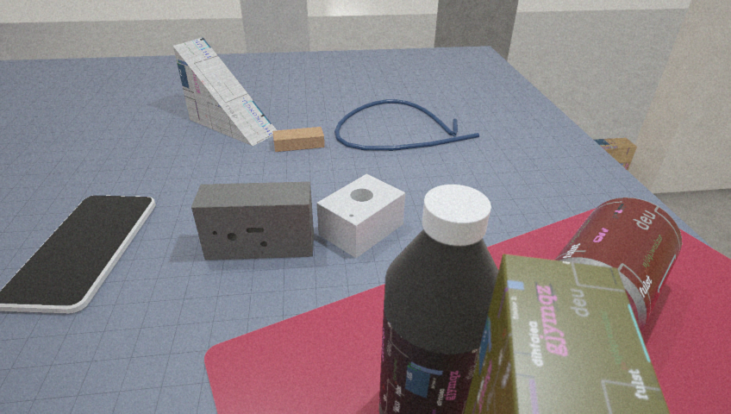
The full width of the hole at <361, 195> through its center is 0.9 inches.
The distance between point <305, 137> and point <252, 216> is 8.4 inches.
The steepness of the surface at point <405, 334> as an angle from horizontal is 90 deg.
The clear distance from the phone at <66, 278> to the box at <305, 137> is 6.3 inches.
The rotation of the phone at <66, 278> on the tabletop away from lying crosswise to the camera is 88 deg.
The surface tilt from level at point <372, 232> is 90 deg.
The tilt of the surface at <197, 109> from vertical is 0 deg.
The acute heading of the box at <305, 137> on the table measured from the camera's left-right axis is 12 deg.
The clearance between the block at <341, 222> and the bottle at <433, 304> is 5.0 inches.
